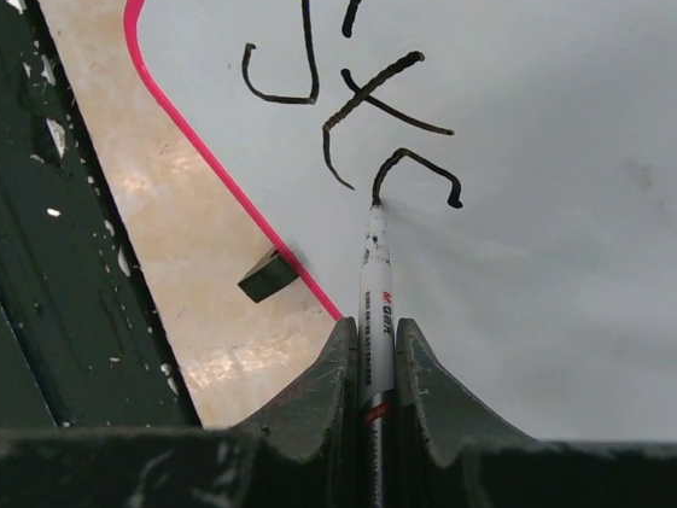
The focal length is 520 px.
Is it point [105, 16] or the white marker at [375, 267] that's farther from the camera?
point [105, 16]

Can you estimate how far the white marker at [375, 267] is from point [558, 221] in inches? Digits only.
2.2

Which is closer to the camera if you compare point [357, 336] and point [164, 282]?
point [357, 336]

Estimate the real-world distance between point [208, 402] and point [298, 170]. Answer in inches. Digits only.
5.8

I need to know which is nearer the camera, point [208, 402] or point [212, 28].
point [212, 28]

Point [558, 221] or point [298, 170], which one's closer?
point [558, 221]

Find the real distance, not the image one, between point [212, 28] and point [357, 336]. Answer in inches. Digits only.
5.0

